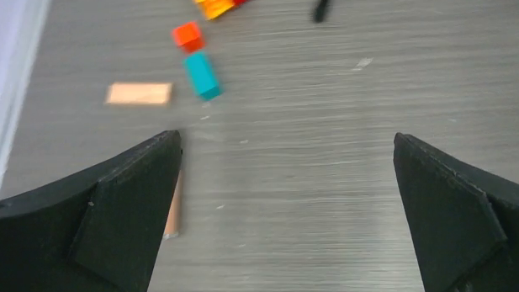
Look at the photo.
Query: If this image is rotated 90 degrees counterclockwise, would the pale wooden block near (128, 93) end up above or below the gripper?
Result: Below
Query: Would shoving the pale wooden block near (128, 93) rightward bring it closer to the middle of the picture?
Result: Yes
